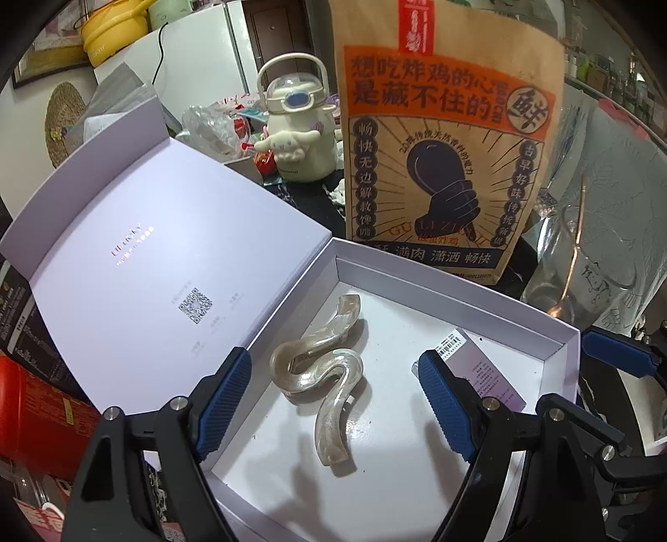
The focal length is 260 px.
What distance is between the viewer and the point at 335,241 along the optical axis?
0.676ft

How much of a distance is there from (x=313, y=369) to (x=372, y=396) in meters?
0.05

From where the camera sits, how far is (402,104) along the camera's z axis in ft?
0.39

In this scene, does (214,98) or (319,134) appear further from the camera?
(214,98)

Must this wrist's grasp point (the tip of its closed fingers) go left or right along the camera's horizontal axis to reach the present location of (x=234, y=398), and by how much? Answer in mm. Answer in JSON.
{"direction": "left", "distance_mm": 39}

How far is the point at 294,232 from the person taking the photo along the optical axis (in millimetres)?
197

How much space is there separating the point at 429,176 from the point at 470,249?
7.7 cm

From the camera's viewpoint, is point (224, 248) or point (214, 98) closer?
point (224, 248)

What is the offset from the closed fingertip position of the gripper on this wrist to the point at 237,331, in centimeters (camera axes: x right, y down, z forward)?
(-6.1, -0.3, 2.5)

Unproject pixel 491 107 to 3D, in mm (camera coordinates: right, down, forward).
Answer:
(95, -105, 104)

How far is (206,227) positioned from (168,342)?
9.1 centimetres

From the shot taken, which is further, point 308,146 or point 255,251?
point 308,146

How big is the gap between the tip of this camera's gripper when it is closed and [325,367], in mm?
39

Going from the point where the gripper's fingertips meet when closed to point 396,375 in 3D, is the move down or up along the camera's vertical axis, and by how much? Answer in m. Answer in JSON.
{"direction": "down", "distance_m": 0.038}

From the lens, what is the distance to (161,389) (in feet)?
0.41

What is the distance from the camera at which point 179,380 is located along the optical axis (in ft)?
0.43

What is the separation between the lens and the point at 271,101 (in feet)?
0.88

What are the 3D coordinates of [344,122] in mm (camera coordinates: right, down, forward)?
(7, -95, 131)

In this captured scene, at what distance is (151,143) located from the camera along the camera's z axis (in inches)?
7.57

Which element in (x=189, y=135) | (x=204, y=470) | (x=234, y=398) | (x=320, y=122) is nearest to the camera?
(x=234, y=398)

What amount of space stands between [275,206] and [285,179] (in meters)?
0.20

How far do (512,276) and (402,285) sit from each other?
139 mm

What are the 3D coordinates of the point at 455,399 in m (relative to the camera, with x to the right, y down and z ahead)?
(0.043, 0.041, 0.076)

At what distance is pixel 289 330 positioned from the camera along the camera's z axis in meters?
0.19

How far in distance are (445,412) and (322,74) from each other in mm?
386

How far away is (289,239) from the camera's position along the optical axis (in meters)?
0.19

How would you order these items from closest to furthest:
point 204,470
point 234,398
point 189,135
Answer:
point 234,398, point 204,470, point 189,135
